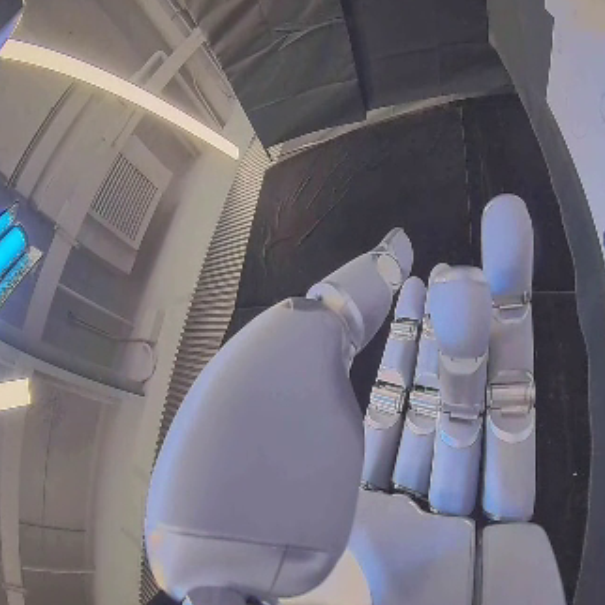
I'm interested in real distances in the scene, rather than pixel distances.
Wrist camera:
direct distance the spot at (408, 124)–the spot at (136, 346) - 2.15 m.
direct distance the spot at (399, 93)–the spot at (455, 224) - 0.66 m.
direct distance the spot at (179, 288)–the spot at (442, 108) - 1.77 m.
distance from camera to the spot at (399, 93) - 1.03 m.
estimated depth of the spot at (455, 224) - 0.76 m.
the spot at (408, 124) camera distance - 1.03 m.
